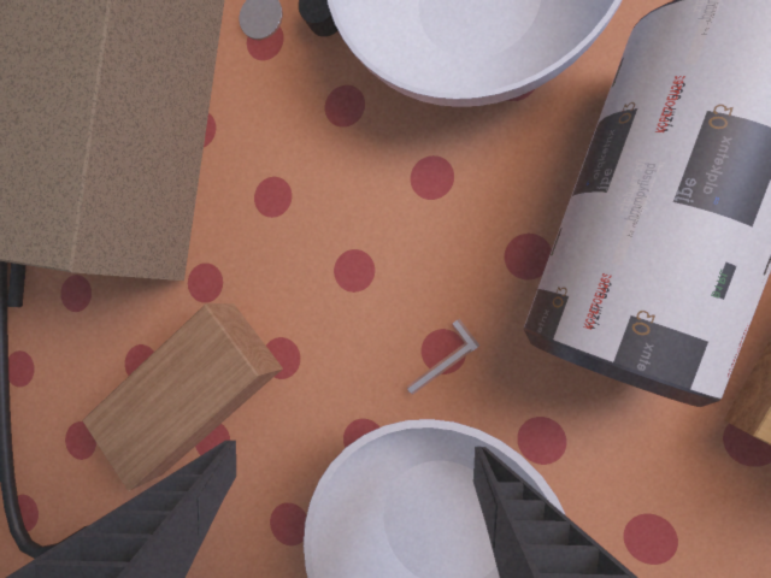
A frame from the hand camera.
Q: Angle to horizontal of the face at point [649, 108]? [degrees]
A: 39 deg
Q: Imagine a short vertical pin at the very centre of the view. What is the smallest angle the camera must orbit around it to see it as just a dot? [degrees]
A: 14 deg
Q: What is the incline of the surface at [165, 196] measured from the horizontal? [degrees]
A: 90 deg
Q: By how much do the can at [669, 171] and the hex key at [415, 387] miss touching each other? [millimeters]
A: 27 mm
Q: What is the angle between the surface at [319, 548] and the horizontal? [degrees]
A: 74 deg
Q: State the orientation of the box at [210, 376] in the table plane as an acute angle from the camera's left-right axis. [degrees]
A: 40 deg
